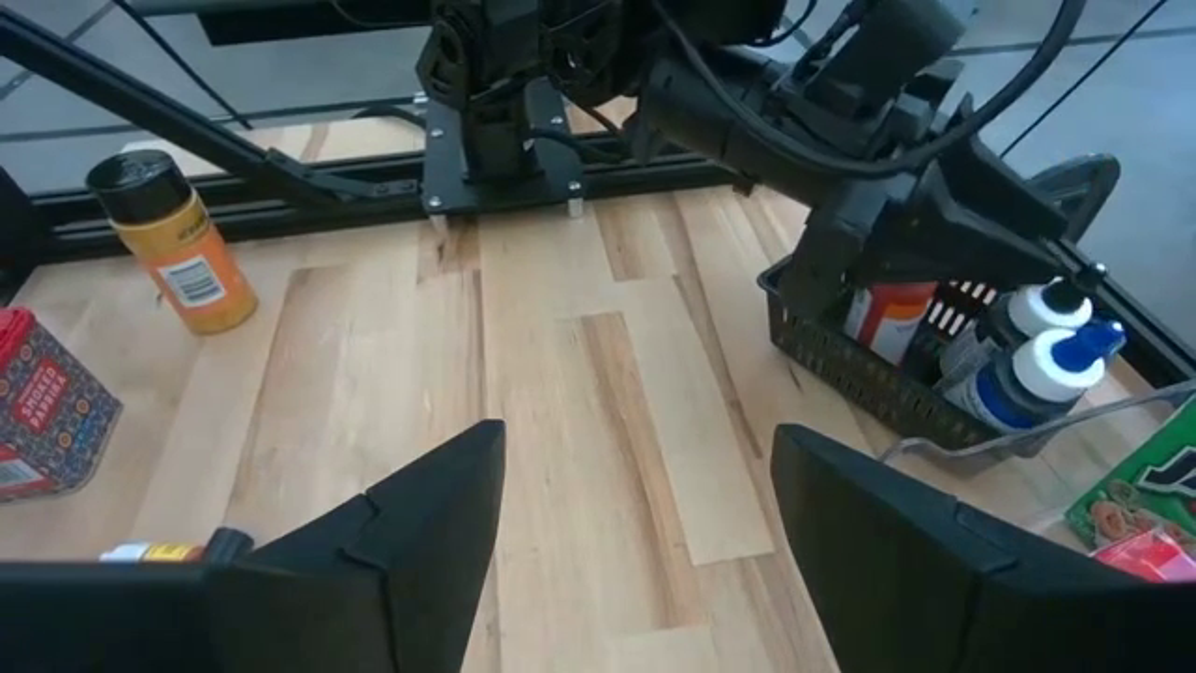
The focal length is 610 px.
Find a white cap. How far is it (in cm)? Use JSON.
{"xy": [1056, 384], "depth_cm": 25.6}
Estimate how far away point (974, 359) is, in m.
0.282
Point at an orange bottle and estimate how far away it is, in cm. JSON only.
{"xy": [139, 186], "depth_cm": 33.1}
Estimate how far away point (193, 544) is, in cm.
30.1
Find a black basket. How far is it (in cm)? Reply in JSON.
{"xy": [890, 391], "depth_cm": 31.3}
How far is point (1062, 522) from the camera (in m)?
0.296
